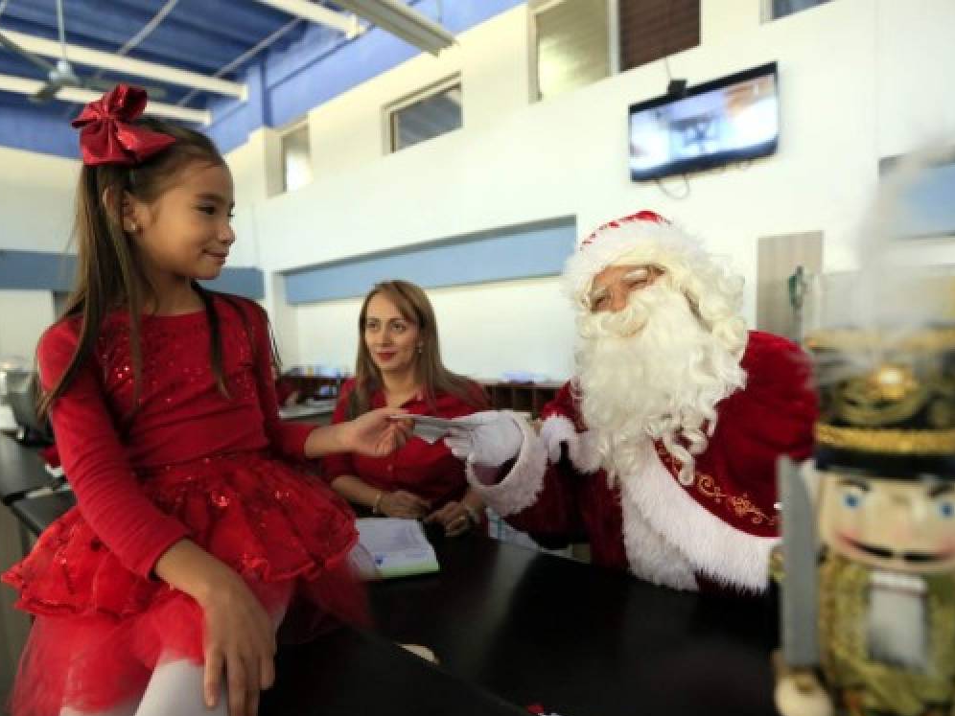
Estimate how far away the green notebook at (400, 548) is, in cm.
118.4
